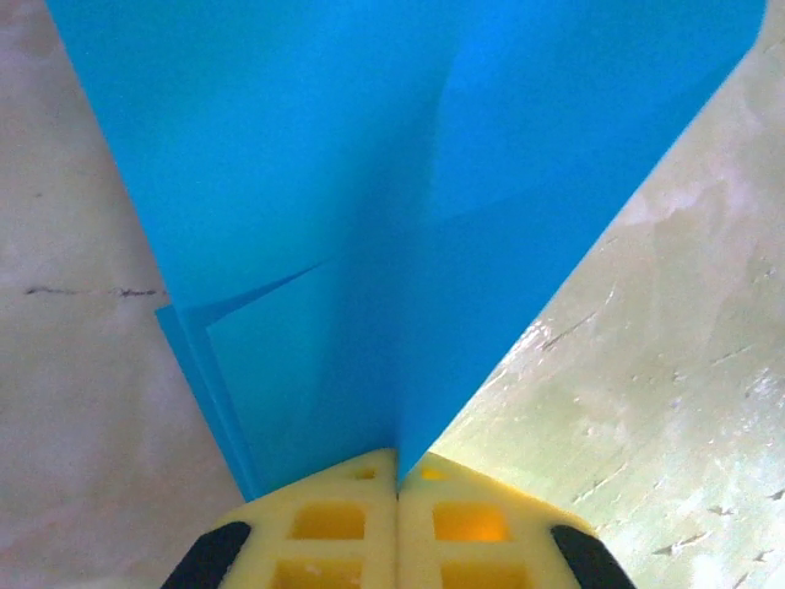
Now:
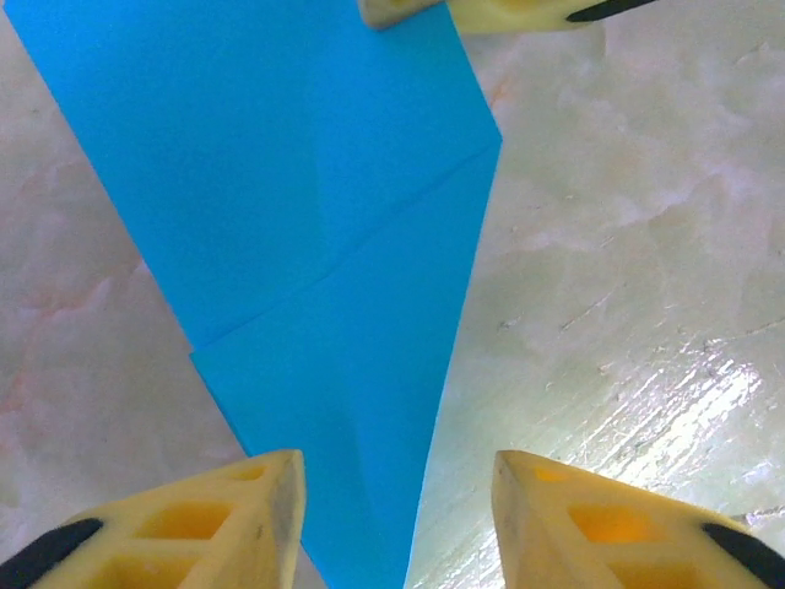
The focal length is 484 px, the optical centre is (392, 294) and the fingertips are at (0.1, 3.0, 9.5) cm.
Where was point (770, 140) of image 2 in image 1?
[774, 150]
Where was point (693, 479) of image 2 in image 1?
[637, 514]
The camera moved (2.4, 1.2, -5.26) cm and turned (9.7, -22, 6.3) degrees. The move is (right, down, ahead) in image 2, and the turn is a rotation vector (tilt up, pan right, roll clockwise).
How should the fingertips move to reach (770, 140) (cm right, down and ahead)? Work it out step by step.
Same point in image 1: (774, 150)
Lens distortion: small
With the camera's turn undone = (774, 150) rotated by (-9.7, 22, -6.3) degrees = (1163, 111)
Disparity in x = 1163 - 770 = 393 px
Pixels from centre = 1163 - 392 = 771 px
Depth = (focal length * move right - pixels from centre * move ahead) / disparity = (484 * 2.4 - 771 * (-5.26)) / 393 = (1161.6 - (-4055.46)) / 393 = 5217.06 / 393 = 13.3 cm
Right of the camera = (x - centre x) * depth / focal length = (770 - 392) * 13.3 / 484 = 10.4 cm
Down from the camera = (y - centre y) * depth / focal length = (140 - 294) * 13.3 / 484 = -4.2 cm
From the fingertips = (right, down, depth) - fingertips = (10.4, -4.2, 13.3) - (0.1, 3.0, 9.5) = (10.3, -7.2, 3.8) cm
Would the fingertips close on that exact spot? no
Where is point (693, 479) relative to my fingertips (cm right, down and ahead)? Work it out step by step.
Same point in image 1: (637, 514)
Lens distortion: small
With the camera's turn undone = (637, 514) rotated by (-9.7, 22, -6.3) degrees = (1053, 683)
Disparity in x = 1053 - 693 = 360 px
Pixels from centre = 1053 - 392 = 661 px
Depth = (focal length * move right - pixels from centre * move ahead) / disparity = (484 * 2.4 - 661 * (-5.26)) / 360 = (1161.6 - (-3476.86)) / 360 = 4638.46 / 360 = 12.9 cm
Right of the camera = (x - centre x) * depth / focal length = (693 - 392) * 12.9 / 484 = 8.0 cm
Down from the camera = (y - centre y) * depth / focal length = (479 - 294) * 12.9 / 484 = 4.9 cm
From the fingertips = (right, down, depth) - fingertips = (8.0, 4.9, 12.9) - (0.1, 3.0, 9.5) = (7.9, 1.9, 3.4) cm
Would the fingertips close on that exact spot? no
